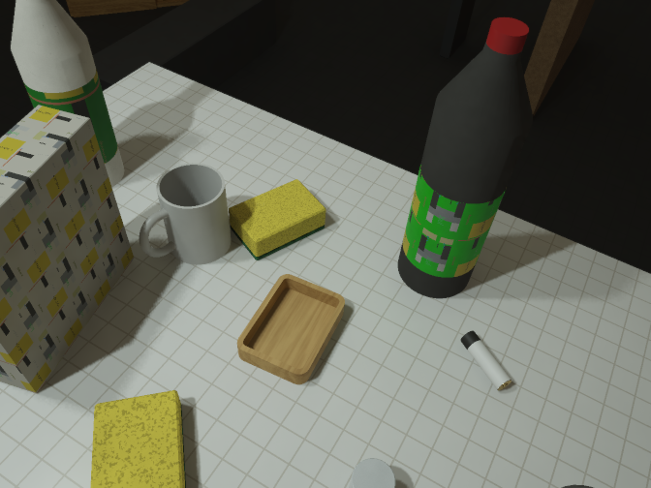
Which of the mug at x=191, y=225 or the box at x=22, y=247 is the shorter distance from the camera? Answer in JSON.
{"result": "box"}
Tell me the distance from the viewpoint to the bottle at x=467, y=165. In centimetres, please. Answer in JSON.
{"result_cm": 50.3}
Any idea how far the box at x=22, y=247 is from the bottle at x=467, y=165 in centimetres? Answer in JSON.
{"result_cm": 38.5}
